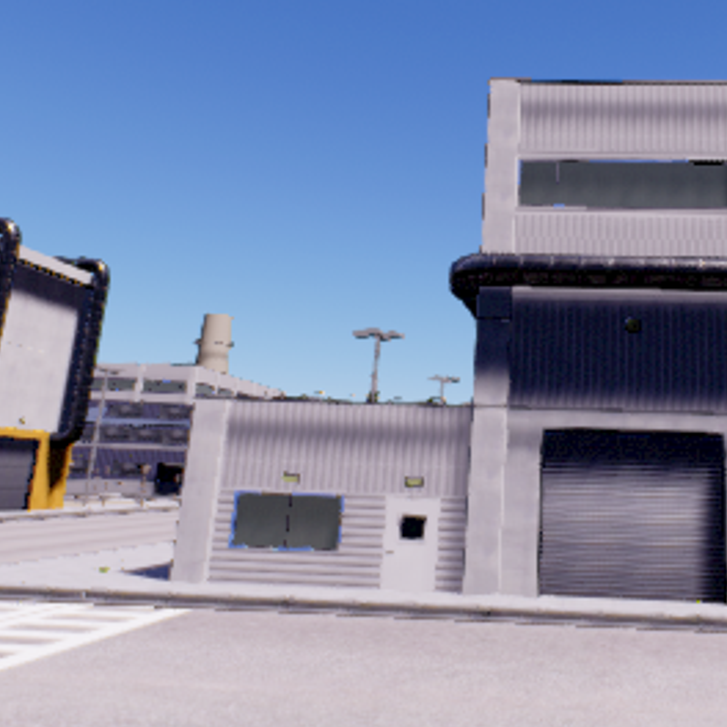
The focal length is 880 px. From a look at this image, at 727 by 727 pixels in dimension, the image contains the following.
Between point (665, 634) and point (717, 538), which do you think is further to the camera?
point (717, 538)

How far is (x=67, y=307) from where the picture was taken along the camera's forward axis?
6552 cm

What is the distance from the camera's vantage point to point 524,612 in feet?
71.8

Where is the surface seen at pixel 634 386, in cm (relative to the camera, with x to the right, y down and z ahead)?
(773, 65, 2420)

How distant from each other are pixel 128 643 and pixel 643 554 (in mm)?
12834

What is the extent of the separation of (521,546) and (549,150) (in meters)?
11.5

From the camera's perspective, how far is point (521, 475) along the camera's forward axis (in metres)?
24.7

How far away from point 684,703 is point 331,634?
820 centimetres

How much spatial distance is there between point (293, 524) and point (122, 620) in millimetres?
5766

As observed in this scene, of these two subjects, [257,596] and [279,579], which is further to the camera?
[279,579]

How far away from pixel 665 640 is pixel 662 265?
9623 millimetres

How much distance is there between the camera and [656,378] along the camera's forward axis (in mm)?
24068

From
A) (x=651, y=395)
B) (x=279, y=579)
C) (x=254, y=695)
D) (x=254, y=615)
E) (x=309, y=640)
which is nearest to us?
(x=254, y=695)

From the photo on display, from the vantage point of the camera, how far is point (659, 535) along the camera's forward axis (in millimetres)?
23859

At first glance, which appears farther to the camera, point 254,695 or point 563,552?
point 563,552

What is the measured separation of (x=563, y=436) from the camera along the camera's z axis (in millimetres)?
24874

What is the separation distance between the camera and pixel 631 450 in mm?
24310

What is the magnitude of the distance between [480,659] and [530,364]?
9.74 metres

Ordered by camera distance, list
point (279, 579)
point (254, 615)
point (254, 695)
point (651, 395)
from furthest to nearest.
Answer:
point (279, 579) → point (651, 395) → point (254, 615) → point (254, 695)

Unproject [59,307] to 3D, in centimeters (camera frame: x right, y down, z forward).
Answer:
(-1954, -438, 6464)

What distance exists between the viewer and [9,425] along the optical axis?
6111 cm

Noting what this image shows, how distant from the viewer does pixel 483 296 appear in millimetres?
25424

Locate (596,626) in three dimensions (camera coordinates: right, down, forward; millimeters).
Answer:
(5590, 6030, 21024)
